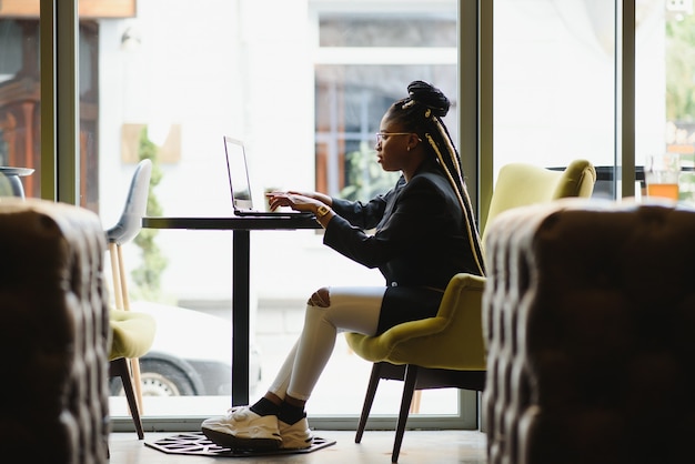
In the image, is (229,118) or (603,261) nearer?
(603,261)

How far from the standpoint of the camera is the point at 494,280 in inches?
68.1

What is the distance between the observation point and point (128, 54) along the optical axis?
12.1ft

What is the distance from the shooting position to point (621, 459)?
1449 millimetres

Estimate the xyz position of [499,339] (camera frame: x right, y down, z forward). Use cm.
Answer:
(28, 20, 168)

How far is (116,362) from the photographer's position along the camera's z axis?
3.02 metres

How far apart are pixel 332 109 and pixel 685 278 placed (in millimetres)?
2575

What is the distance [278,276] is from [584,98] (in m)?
1.46

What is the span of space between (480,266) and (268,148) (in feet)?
4.26

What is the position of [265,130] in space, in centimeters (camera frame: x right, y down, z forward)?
(-34, -43, 386)

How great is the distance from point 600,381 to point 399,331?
4.34 ft

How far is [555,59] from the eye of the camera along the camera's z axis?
11.8ft

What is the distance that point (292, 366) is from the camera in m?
2.95

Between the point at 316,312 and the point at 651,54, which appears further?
the point at 651,54

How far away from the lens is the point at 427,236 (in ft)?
9.43

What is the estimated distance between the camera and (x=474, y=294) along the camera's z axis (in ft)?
8.90

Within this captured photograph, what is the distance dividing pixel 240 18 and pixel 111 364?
1595 mm

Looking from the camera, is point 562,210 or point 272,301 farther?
point 272,301

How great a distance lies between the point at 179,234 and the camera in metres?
3.72

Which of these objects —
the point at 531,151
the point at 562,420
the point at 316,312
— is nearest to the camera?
the point at 562,420

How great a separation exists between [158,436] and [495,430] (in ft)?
6.59

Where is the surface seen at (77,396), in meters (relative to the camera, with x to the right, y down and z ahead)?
(-0.44, 0.27, 1.50)

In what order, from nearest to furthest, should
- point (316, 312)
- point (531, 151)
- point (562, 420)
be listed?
point (562, 420) < point (316, 312) < point (531, 151)
